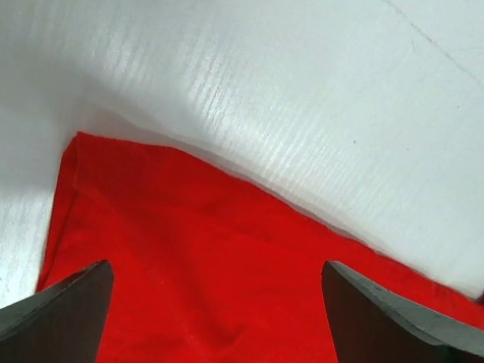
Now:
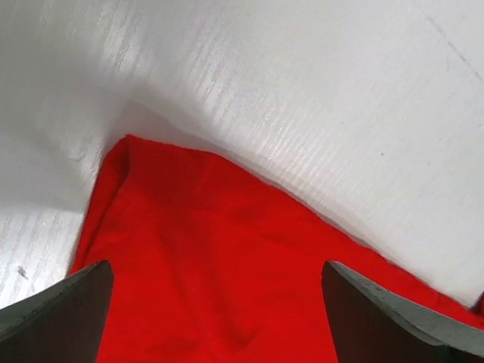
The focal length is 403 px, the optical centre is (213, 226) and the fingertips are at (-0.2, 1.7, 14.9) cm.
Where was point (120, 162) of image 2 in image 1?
[77, 160]
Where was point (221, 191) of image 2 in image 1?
[185, 185]
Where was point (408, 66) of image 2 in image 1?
[370, 50]
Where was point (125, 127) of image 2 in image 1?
[77, 124]
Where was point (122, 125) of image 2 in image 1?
[75, 123]
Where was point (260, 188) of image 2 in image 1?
[225, 181]
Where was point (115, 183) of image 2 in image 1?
[75, 180]
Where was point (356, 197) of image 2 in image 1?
[332, 187]
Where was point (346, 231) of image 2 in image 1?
[326, 223]
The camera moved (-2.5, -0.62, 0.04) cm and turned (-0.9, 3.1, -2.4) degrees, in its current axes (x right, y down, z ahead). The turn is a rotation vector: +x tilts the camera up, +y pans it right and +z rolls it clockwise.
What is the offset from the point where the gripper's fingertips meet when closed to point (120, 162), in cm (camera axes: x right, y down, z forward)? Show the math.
Match in image 1: (77, 160)
Lens distortion: small
Corrected for the turn = (77, 160) rotated by (0.9, -3.1, 2.4) degrees = (55, 146)
Disparity in x = 55 - 120 = -65 px
Pixels from centre = 55 - 213 = -158 px
Depth = (focal length · move right - pixels from centre · move ahead) / disparity = (403 · (-2.5) - (-158) · 0.04) / (-65) = (-1007.5 - (-6.32)) / (-65) = -1001.18 / (-65) = 15.4 cm
Right of the camera = (x - centre x) · depth / focal length = (120 - 213) · 15.4 / 403 = -3.6 cm
Down from the camera = (y - centre y) · depth / focal length = (162 - 226) · 15.4 / 403 = -2.4 cm
From the fingertips = (right, down, depth) - fingertips = (-3.6, -2.4, 15.4) - (-0.2, 1.7, 14.9) = (-3.4, -4.1, 0.5) cm
Between the fingers? no
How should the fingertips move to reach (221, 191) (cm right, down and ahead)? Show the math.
Match in image 1: (185, 185)
Lens distortion: small
Corrected for the turn = (185, 185) rotated by (0.9, -3.1, 2.4) degrees = (165, 177)
Disparity in x = 165 - 221 = -56 px
Pixels from centre = 165 - 213 = -48 px
Depth = (focal length · move right - pixels from centre · move ahead) / disparity = (403 · (-2.5) - (-48) · 0.04) / (-56) = (-1007.5 - (-1.92)) / (-56) = -1005.58 / (-56) = 18.0 cm
Right of the camera = (x - centre x) · depth / focal length = (221 - 213) · 18.0 / 403 = 0.4 cm
Down from the camera = (y - centre y) · depth / focal length = (191 - 226) · 18.0 / 403 = -1.6 cm
From the fingertips = (right, down, depth) - fingertips = (0.4, -1.6, 18.0) - (-0.2, 1.7, 14.9) = (0.6, -3.3, 3.1) cm
Between the fingers? no
